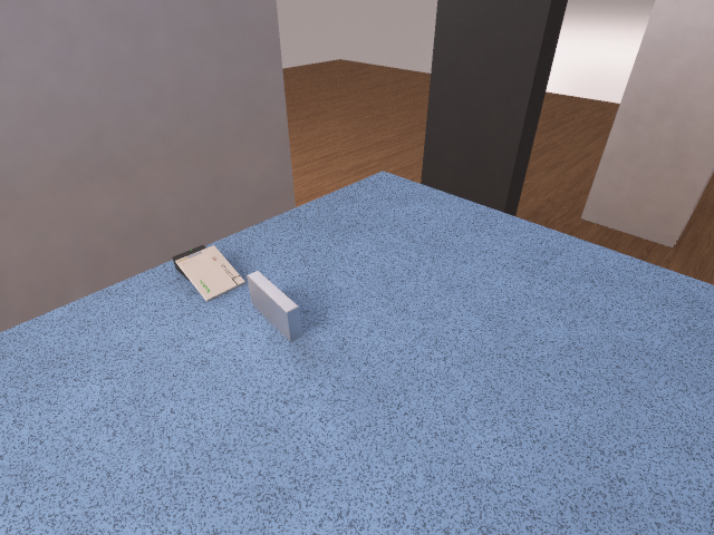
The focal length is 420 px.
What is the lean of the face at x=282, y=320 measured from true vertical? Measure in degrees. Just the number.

0

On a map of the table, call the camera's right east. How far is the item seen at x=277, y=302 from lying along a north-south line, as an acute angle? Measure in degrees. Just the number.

40

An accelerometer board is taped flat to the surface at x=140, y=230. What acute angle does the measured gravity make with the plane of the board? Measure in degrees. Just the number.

0

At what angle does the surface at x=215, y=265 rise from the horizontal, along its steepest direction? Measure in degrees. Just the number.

19

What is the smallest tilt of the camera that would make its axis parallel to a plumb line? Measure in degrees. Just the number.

55

